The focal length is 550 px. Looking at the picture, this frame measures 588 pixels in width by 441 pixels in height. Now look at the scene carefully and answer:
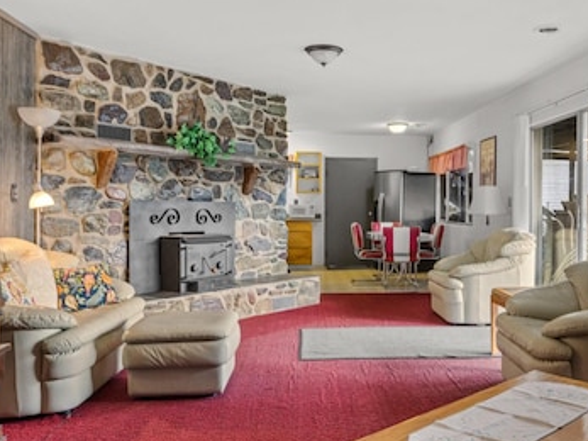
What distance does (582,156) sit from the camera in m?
4.68

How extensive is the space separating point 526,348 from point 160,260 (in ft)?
11.7

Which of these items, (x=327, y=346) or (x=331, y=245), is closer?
(x=327, y=346)

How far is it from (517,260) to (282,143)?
2.91 m

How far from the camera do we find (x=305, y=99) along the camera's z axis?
6.73m

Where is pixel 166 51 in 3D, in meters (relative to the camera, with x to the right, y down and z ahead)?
(-1.05, -1.42, 4.83)

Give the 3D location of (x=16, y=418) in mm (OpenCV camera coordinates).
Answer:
(-1431, 1032, 3120)

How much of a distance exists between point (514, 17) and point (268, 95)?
321 centimetres

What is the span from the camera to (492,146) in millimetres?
6648

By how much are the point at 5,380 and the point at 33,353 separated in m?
0.18

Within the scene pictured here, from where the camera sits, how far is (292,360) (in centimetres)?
409

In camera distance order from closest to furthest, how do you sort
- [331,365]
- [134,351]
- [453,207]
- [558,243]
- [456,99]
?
[134,351], [331,365], [558,243], [456,99], [453,207]

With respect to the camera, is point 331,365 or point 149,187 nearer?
point 331,365

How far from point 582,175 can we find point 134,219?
13.3 feet

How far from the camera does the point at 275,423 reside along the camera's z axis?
2.92 metres

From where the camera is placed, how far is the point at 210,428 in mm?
2887

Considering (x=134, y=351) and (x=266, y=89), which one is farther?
(x=266, y=89)

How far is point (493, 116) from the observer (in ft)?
21.8

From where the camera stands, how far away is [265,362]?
4.06m

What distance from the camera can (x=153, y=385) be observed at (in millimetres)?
3330

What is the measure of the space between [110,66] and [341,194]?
17.5ft

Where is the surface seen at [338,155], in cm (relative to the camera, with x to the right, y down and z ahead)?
(81, -116, 975)

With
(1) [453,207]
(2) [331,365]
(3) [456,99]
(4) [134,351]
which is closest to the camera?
(4) [134,351]
